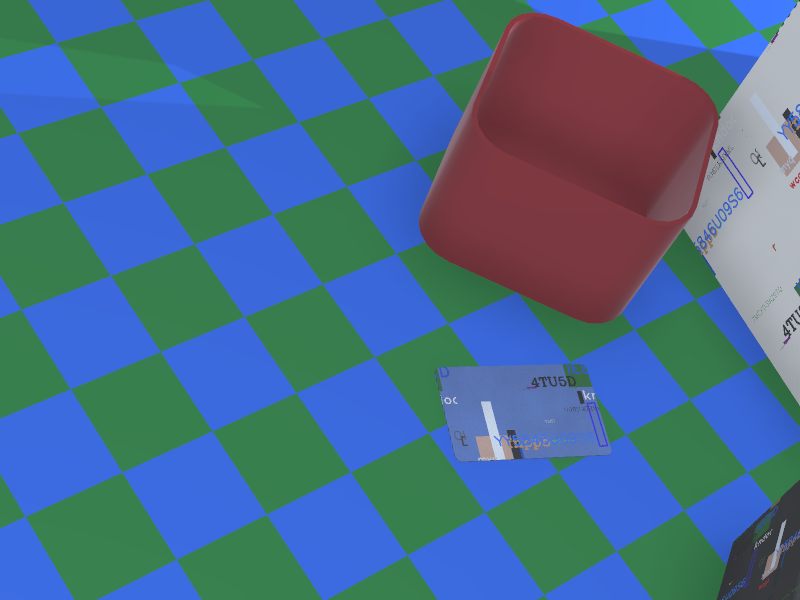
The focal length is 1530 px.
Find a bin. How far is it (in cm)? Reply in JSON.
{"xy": [583, 140], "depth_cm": 87.4}
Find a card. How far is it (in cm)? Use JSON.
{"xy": [521, 412], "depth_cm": 77.7}
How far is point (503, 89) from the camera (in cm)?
86.1
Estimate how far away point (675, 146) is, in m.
0.848
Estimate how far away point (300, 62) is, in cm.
87.0
